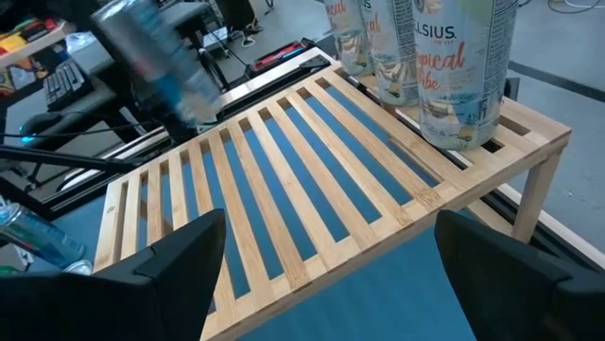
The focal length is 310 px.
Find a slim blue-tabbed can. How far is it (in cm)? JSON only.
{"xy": [25, 230], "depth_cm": 48.2}
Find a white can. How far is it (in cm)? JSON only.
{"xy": [465, 27], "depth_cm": 16.6}
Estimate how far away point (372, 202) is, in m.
0.230
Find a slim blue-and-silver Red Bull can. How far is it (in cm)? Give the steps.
Position in the image: (146, 39)
Opposite edges: (143, 76), (181, 44)
Apparent span = sqrt((181 - 143)^2 + (76 - 44)^2) = 50 px
Physical span: about 5.0 cm
Depth = focal length * physical span / apparent span = 310 * 5.0 / 50 = 31.0 cm
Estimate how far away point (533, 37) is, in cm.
194.3
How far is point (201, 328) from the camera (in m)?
0.087
